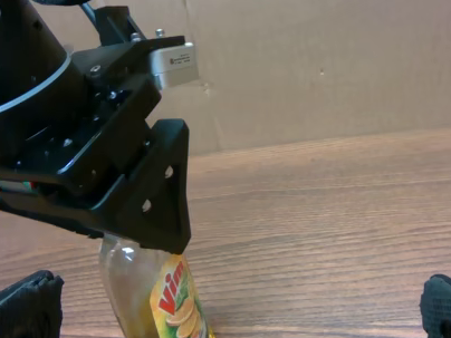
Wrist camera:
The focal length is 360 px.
Lateral offset direction of the yellow bottle relative to the TCP: left or right?
Answer:
left
Checking: how far is the yellow bottle from my camera right now? Use inches. A rough figure will do.
Answer:
8
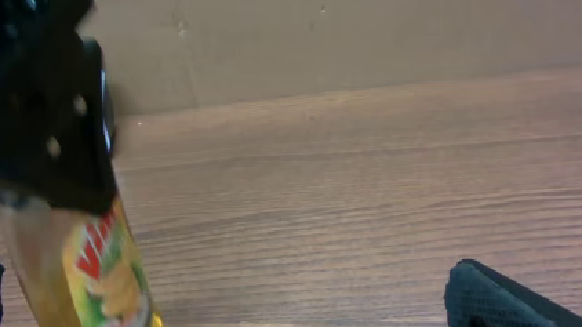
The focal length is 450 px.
Lateral offset direction of the yellow bottle relative to the TCP: left or right?
Answer:
left
Checking: how far is the yellow bottle from my camera right now? Use inches. A rough figure will do.
Answer:
8
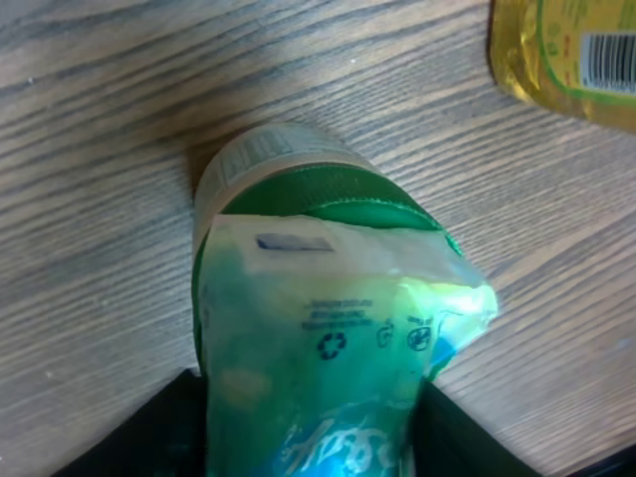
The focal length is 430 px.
Checking: how far is the teal pack from my camera right now? Use inches. A rough figure will do.
Answer:
3
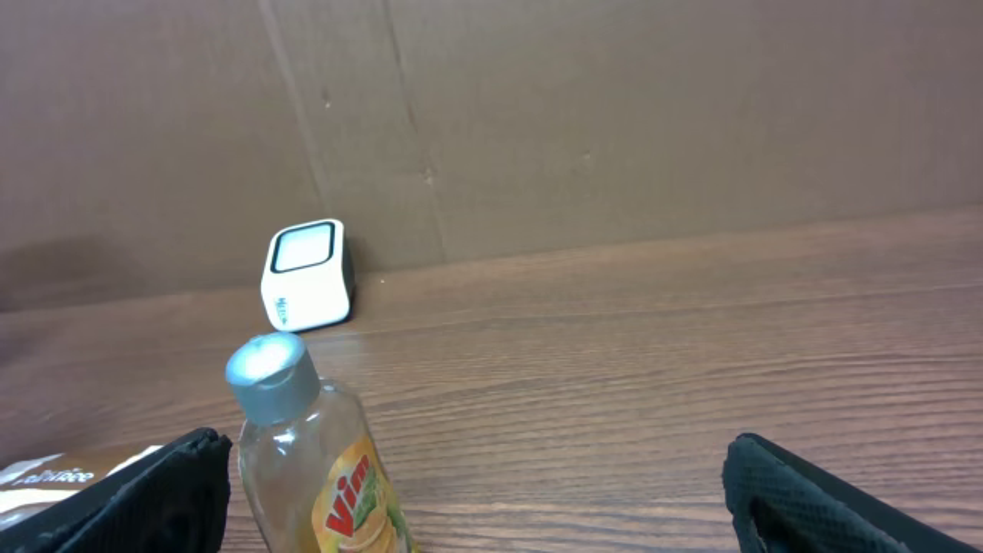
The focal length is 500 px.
Checking: how far is the bottle from my camera right now? Use inches. A rough figure will do.
Answer:
8
